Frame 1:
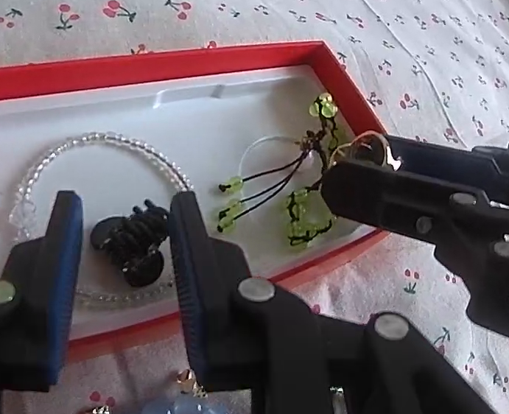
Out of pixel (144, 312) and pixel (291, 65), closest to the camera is pixel (144, 312).
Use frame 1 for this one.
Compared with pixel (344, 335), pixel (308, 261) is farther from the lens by 7.8 centimeters.
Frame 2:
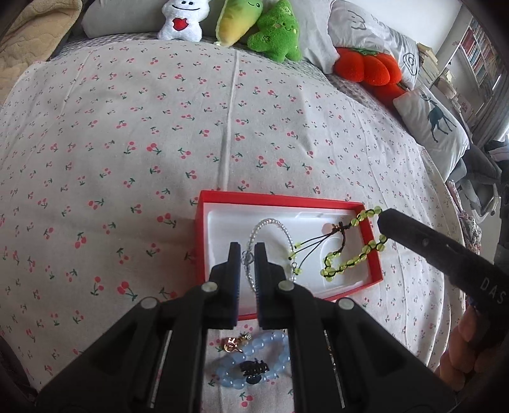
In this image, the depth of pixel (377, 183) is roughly 32.1 centimeters.
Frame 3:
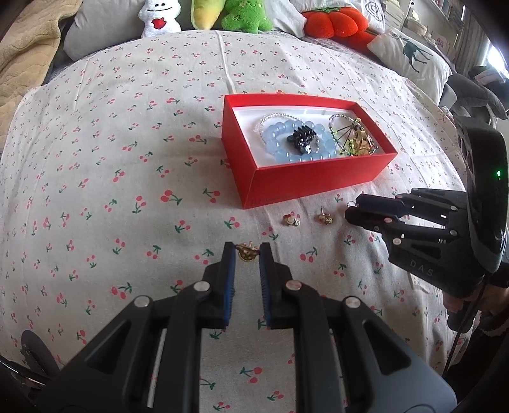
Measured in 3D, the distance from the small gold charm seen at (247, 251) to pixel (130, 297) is 9.8 centimeters.
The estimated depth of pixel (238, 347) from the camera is 11.0 centimeters.
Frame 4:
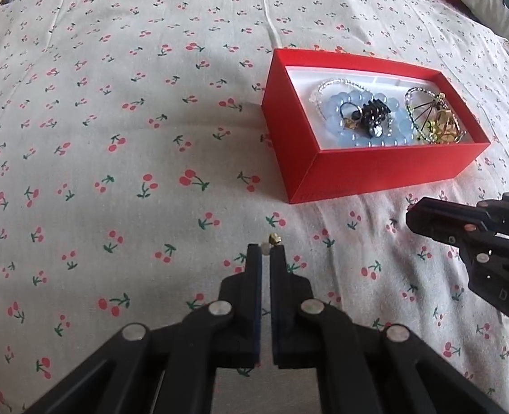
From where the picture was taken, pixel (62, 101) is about 19.1 centimeters away.
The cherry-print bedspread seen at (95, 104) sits 19.2 centimeters from the camera.
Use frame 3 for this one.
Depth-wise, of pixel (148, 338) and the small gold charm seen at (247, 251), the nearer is pixel (148, 338).
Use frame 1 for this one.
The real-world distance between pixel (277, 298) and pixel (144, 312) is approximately 5.9 centimeters.
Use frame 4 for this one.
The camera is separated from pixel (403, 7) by 34.1 centimeters.
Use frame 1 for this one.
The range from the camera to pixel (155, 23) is 22.4 centimeters.
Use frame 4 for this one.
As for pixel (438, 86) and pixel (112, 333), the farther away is pixel (438, 86).
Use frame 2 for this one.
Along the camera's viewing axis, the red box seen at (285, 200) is 16.4 centimeters out.
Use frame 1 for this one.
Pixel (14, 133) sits 13.6 centimeters from the camera.
